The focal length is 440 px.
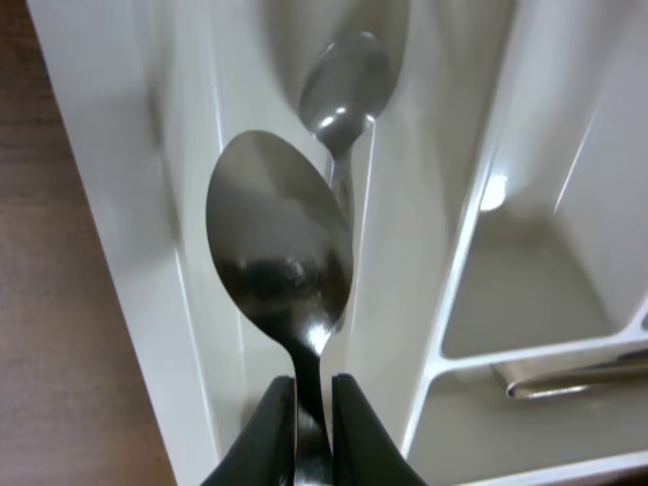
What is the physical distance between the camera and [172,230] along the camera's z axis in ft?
0.340

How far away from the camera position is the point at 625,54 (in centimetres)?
14.4

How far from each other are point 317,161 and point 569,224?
10.9cm

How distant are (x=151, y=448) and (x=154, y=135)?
20.4 centimetres

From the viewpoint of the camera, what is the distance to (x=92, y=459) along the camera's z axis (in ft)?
0.753

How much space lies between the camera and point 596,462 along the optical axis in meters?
0.231

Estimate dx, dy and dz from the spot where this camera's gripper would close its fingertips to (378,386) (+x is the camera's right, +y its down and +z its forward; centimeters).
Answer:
(2.5, 2.5, 8.5)

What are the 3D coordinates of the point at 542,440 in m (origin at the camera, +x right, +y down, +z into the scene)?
(0.116, 0.105, 0.233)

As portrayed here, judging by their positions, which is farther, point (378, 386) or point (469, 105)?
point (378, 386)

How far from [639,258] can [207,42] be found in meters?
0.161

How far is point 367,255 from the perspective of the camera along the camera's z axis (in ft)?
0.566

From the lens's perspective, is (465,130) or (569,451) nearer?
(465,130)

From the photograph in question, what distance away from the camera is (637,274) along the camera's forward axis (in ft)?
0.516

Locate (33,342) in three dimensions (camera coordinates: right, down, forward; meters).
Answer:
(-0.119, 0.040, 0.176)

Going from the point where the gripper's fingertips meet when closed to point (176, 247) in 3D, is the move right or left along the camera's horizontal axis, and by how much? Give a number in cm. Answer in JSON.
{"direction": "left", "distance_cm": 3.4}

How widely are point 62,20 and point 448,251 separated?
10.4 cm

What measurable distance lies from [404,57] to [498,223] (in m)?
0.086

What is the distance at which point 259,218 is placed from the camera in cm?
9.1

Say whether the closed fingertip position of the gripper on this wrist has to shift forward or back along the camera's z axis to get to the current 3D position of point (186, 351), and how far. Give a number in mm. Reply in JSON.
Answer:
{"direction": "forward", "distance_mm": 32}

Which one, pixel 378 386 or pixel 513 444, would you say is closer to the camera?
pixel 378 386

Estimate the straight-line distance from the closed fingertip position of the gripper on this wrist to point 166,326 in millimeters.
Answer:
49

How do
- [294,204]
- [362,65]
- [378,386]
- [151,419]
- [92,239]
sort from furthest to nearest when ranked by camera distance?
[151,419] > [378,386] > [92,239] > [362,65] > [294,204]

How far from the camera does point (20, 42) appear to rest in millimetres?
115

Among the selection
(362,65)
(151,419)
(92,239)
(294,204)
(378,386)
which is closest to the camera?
(294,204)

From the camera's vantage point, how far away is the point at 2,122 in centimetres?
12.6

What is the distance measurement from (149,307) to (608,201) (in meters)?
0.162

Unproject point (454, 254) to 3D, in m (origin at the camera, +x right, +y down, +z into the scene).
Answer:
(0.037, 0.003, 0.125)
